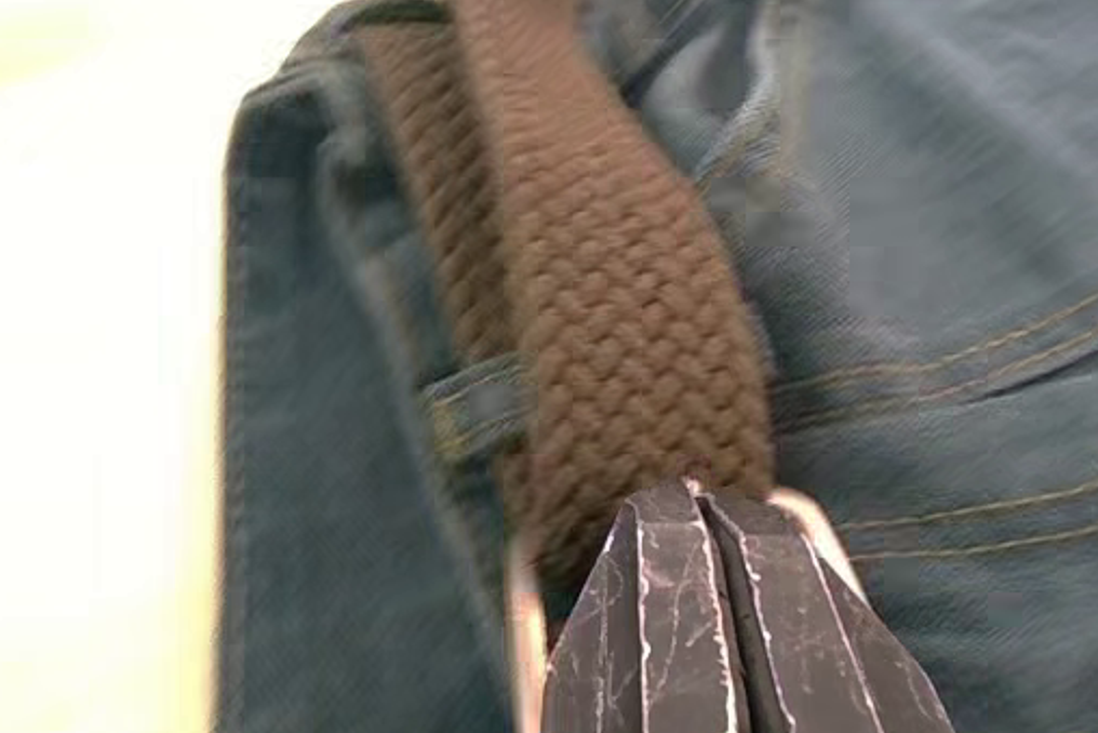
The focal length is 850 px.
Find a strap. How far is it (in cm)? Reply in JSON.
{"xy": [578, 247], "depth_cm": 11.5}
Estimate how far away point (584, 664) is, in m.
0.067
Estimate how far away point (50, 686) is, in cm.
10.7
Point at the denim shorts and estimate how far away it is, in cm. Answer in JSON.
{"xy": [1003, 148], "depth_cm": 18.1}
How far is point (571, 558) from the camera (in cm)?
10.4
